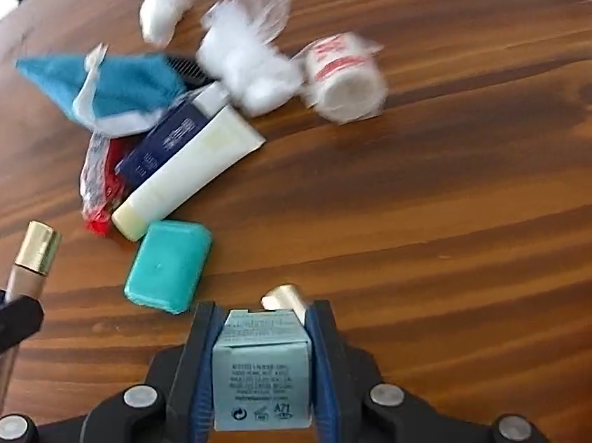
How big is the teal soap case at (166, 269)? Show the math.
Physical span ≈ 5.1 cm
Opposite edges: (153, 308), (183, 221)
Span in the image = √((183 - 153)² + (308 - 221)²) = 92 px
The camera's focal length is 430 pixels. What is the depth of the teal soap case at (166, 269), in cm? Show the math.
Depth = focal length · physical span / span in the image = 430 · 5.1 / 92 = 23.8 cm
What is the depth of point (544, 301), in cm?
15.9
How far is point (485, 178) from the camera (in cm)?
20.0
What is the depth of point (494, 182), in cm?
19.6
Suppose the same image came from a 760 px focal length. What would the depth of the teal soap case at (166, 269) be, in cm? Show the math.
Depth = focal length · physical span / span in the image = 760 · 5.1 / 92 = 42.1 cm
